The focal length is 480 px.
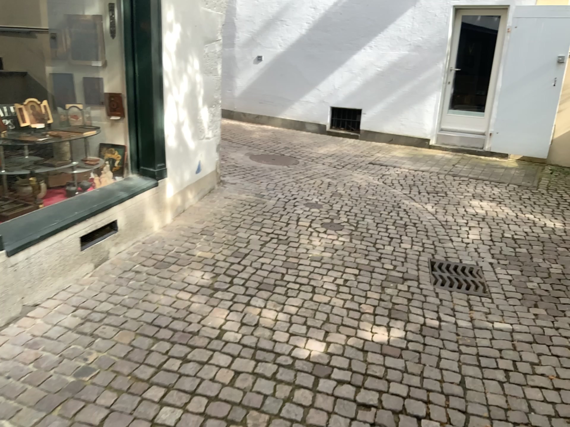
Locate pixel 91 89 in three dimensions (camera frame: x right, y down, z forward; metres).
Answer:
(-1.45, -0.96, 3.65)

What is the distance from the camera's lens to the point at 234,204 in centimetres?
470

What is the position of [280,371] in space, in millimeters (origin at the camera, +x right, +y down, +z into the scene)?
(1, 745, 2256)

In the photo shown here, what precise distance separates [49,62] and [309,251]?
8.14 ft

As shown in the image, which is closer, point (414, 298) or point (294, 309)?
point (294, 309)

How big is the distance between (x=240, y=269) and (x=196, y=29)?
226cm

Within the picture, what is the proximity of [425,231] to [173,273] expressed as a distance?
2438mm

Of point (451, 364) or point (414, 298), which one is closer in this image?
point (451, 364)

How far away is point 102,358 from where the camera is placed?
88.0 inches

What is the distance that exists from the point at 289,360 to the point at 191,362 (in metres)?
0.47

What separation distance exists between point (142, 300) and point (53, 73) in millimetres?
2050

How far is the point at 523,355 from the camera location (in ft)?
8.37

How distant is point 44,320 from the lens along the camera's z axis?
2480mm

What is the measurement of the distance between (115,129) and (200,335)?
78.1 inches

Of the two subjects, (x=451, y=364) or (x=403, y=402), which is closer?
(x=403, y=402)

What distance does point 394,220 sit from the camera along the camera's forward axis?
15.4 ft

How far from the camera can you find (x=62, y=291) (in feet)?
9.17

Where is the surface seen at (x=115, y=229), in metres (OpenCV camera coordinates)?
(-1.13, 0.11, 3.27)

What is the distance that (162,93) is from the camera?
12.3ft

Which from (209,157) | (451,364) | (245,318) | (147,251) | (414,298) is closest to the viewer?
(451,364)

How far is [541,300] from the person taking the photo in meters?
3.23

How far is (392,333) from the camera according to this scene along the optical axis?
2.69 m

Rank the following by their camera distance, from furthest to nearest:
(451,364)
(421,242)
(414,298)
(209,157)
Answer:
(209,157), (421,242), (414,298), (451,364)
